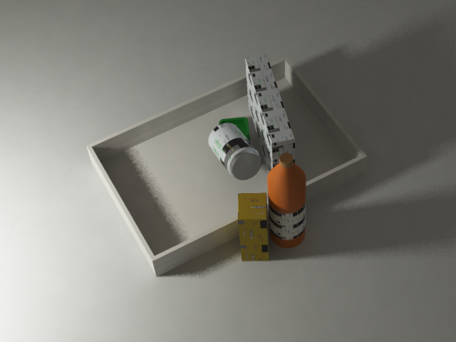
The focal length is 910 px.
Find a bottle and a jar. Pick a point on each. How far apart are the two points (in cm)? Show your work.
Bottle: at (286, 202), depth ≈ 208.0 cm
Jar: at (234, 151), depth ≈ 225.1 cm
Offset in the image plane ≈ 16.8 cm
Depth offset = 225.1 - 208.0 = 17.1 cm
Distance = √(offset in the image plane² + depth offset²) = √(16.8² + 17.1²) = 24.0 cm
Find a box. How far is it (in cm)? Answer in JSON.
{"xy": [268, 111], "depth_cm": 224.4}
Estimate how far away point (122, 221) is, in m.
2.32
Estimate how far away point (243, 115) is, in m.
2.49
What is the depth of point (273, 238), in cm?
223.6
